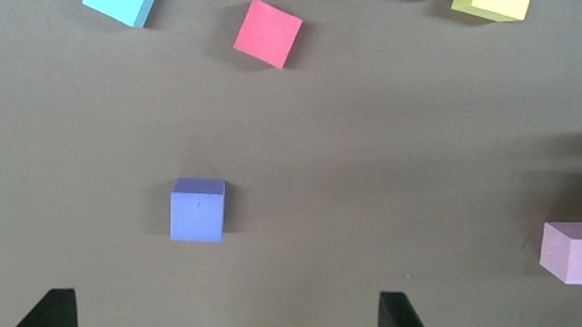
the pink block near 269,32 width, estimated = 2.3in
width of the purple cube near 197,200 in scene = 2.4in
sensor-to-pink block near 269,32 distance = 22.2in
